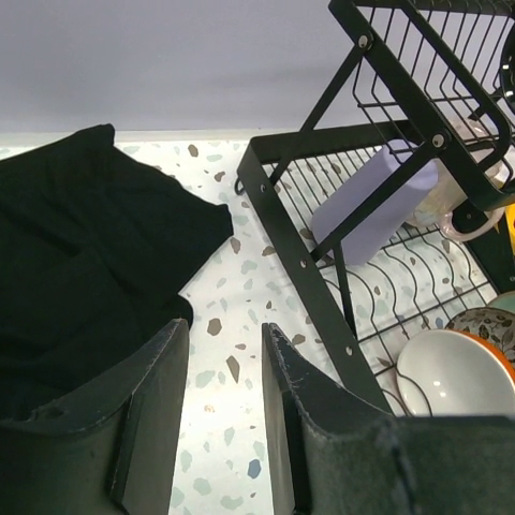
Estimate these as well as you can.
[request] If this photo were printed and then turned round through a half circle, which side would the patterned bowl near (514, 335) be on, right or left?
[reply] Left
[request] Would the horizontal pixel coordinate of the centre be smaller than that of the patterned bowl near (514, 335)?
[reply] Yes
